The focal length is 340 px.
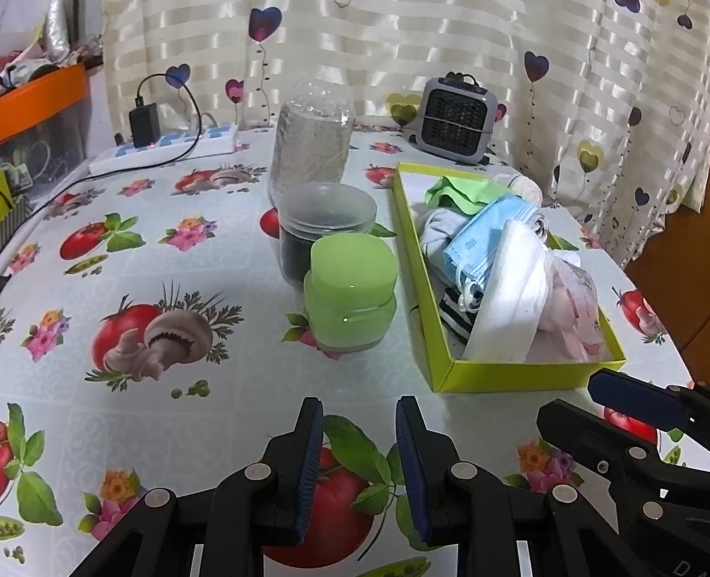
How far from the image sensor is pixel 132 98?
465 millimetres

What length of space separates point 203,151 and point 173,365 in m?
0.381

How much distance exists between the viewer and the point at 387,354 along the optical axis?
21.6cm

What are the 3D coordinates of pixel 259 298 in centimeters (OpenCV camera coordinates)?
(-7.0, 0.7, 24.3)

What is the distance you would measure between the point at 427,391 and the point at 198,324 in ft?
0.532

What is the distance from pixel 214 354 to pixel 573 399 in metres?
0.254

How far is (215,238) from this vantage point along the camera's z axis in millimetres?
294

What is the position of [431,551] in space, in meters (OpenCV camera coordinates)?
(0.038, 0.129, 0.126)

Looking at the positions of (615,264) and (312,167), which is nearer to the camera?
(312,167)

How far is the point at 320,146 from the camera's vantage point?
26.8 centimetres

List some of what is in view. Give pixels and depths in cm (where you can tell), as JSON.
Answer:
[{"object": "clear lid", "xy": [328, 229]}, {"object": "yellow-green box", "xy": [516, 376], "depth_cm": 18.7}, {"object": "green-lidded jar", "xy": [350, 294], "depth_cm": 17.6}]

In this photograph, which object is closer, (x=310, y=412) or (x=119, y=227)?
(x=310, y=412)

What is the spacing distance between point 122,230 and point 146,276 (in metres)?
0.100

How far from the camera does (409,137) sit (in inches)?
23.06

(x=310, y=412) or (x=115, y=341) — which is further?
(x=115, y=341)

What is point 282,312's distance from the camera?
23.4 centimetres

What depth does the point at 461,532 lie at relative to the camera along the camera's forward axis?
0.060 m

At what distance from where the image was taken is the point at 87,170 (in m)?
0.431
